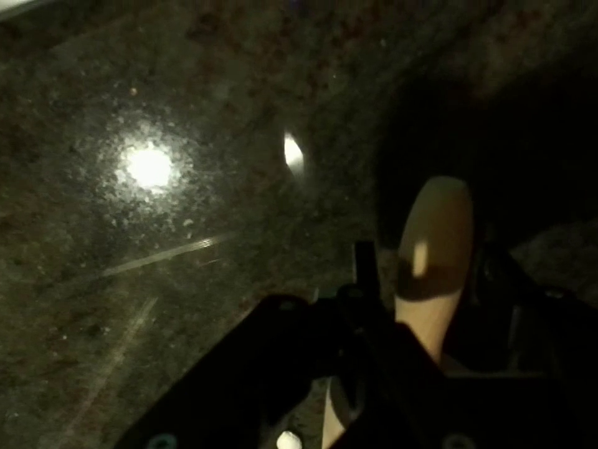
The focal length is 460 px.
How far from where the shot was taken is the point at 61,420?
0.806 feet

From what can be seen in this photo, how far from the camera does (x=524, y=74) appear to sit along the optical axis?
14.9cm

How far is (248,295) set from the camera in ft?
0.659

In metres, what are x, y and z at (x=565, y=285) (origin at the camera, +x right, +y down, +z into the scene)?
(0.111, 0.026, 0.182)

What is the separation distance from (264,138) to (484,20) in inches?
3.34

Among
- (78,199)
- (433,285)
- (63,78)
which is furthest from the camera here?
(78,199)

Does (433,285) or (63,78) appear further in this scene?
(63,78)

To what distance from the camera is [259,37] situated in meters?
0.155

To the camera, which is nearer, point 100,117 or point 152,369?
point 100,117

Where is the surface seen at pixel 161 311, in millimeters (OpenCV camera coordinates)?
(-61, 39, 209)

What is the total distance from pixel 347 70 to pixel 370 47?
0.43 inches

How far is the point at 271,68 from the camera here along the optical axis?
0.159 m

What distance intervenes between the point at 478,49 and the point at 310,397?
0.170m

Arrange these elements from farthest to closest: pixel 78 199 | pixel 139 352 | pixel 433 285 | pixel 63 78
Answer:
pixel 139 352 > pixel 78 199 > pixel 63 78 > pixel 433 285

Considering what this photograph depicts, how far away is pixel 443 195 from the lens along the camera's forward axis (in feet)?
0.463

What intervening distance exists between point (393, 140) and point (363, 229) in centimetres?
3.8

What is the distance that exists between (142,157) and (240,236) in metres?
0.047

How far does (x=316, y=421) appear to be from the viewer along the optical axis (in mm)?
230

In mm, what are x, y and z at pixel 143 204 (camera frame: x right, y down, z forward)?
(-61, -8, 187)

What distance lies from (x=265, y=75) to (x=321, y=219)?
2.27 inches

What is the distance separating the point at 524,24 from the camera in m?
0.144

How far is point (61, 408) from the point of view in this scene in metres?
0.242
